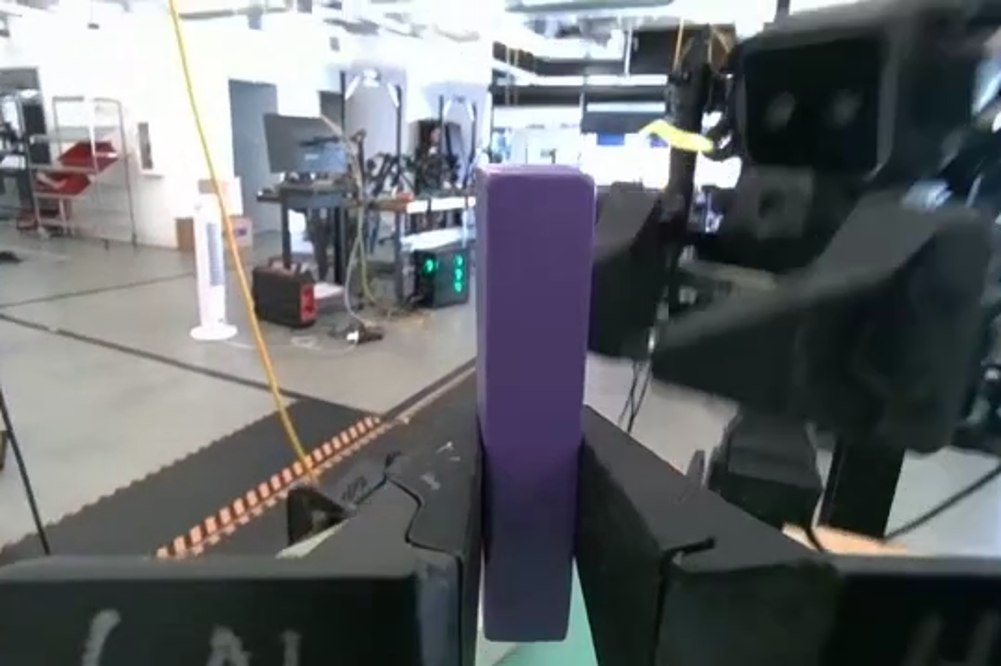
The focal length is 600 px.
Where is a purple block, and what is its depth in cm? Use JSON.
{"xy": [537, 201], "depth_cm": 8.0}
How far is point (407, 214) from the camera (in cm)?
460.9
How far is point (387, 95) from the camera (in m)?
4.843
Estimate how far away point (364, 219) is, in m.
4.347
